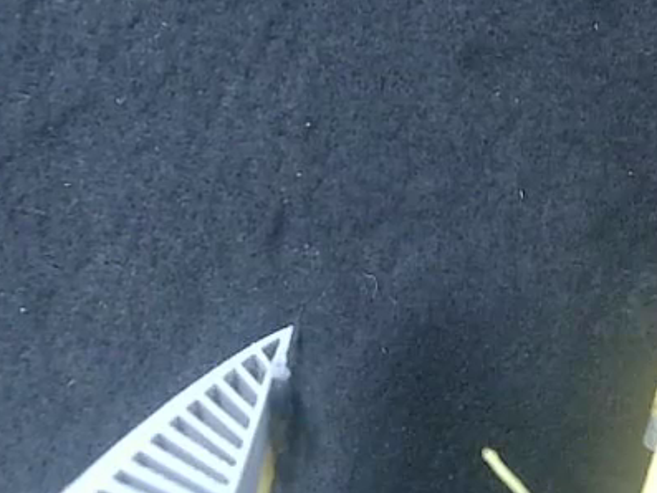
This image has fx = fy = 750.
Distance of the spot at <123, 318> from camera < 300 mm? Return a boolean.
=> True
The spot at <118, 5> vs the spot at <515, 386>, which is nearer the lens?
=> spot at <515, 386>
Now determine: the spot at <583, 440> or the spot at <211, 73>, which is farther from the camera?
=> spot at <211, 73>
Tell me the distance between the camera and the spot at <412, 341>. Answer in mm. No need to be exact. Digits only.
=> 164
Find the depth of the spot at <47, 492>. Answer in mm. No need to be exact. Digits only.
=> 161
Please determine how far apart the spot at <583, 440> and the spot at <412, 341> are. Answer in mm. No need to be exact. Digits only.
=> 41
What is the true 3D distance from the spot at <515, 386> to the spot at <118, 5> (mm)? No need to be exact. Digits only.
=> 129
